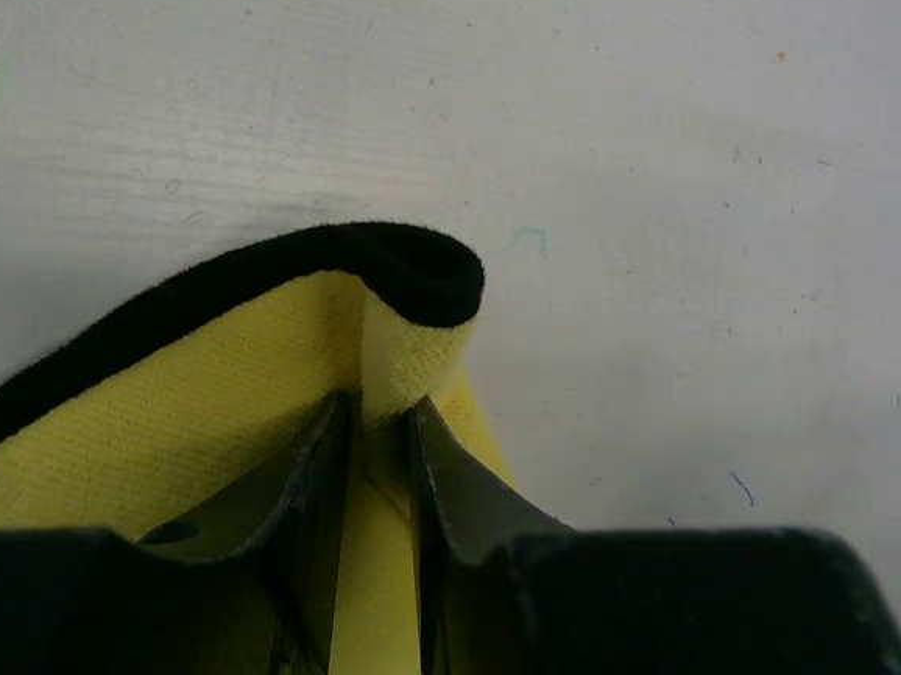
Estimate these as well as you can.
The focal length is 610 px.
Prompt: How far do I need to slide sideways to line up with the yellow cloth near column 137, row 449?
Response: 51 millimeters to the left, roughly.

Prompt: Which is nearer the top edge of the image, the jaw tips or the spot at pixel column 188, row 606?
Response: The jaw tips are nearer the top of the image than the spot at pixel column 188, row 606.

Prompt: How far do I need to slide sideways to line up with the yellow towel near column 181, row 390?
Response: 42 millimeters to the left, roughly.

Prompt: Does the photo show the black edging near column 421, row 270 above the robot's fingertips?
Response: Yes.

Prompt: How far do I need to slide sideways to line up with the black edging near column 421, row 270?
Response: 10 millimeters to the right, roughly.

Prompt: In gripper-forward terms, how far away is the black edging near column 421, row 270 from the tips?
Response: About 21 millimeters.

